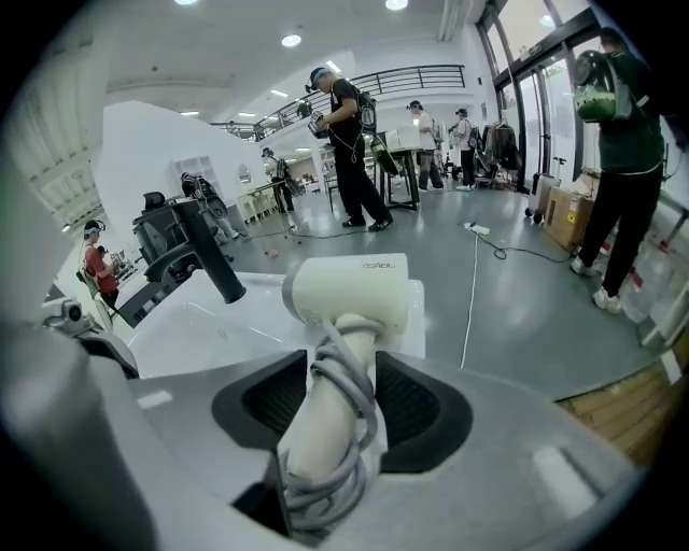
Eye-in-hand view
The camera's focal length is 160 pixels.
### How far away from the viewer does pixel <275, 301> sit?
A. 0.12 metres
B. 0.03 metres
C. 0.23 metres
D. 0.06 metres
C

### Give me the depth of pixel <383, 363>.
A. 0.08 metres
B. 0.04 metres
A

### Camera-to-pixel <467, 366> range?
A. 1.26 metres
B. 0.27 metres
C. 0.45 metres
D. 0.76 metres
C

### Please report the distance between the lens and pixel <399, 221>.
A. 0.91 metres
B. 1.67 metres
B

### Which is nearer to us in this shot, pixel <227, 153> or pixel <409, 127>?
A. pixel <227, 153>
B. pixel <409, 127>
B

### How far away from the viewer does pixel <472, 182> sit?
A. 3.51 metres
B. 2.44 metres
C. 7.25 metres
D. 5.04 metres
B

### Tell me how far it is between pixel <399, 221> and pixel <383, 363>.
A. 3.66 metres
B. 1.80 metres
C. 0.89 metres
B

